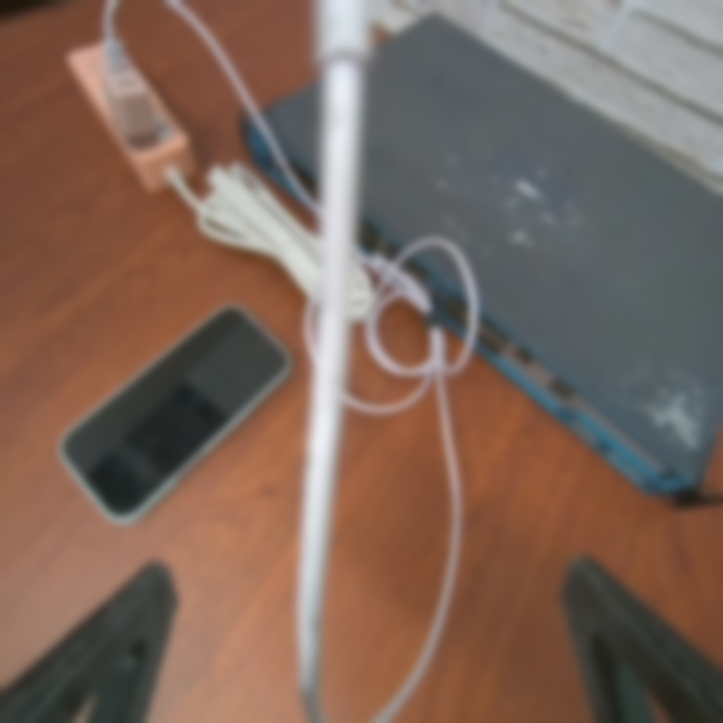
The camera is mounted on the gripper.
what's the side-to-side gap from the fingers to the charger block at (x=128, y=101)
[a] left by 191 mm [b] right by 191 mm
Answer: [a]
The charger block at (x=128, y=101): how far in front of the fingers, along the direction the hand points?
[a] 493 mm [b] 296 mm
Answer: [b]
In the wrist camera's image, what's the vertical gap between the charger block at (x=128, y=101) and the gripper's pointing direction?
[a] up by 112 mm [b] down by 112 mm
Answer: [a]
